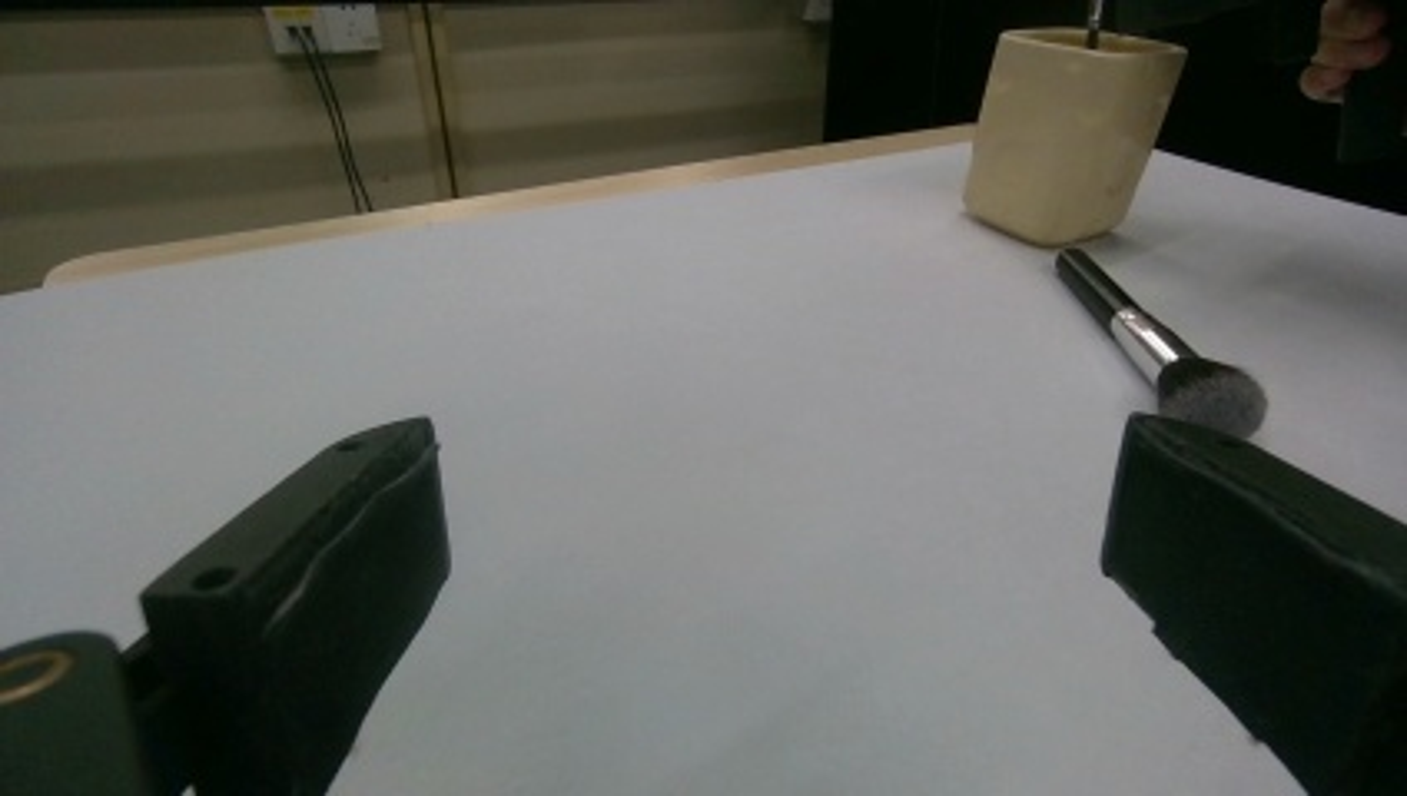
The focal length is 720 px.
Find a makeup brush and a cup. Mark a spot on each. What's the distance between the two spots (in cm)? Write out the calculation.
Makeup brush: at (1209, 389), depth ≈ 27.0 cm
Cup: at (1076, 101), depth ≈ 38.4 cm
Offset in the image plane ≈ 15.7 cm
Depth offset = 38.4 - 27.0 = 11.4 cm
Distance = √(offset in the image plane² + depth offset²) = √(15.7² + 11.4²) = 19.4 cm
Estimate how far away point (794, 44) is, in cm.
175.0
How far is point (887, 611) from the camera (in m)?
0.21
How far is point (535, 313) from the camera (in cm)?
34.4
